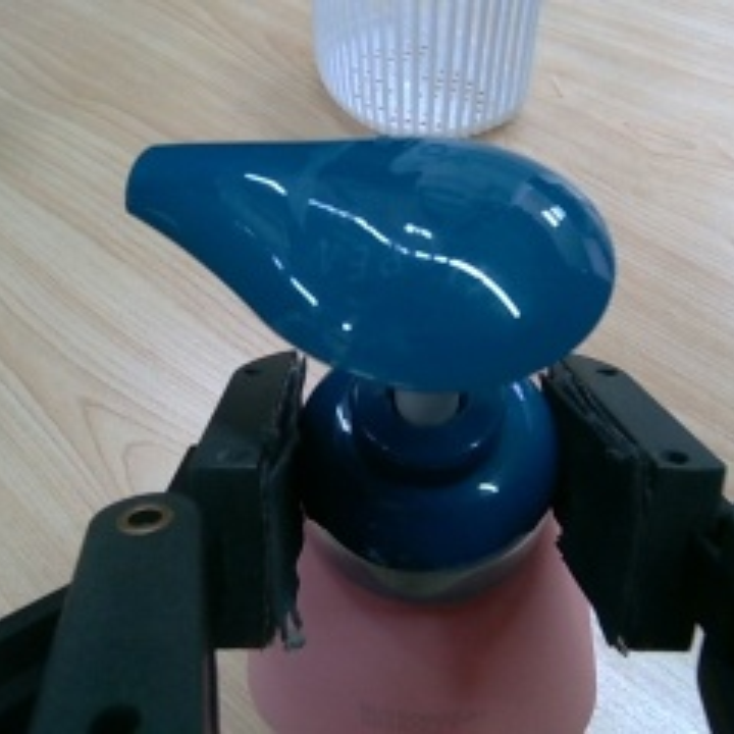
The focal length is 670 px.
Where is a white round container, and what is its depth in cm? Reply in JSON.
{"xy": [423, 59], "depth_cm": 29.6}
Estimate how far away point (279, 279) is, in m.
0.058
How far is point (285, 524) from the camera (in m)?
0.079
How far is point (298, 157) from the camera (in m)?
0.060
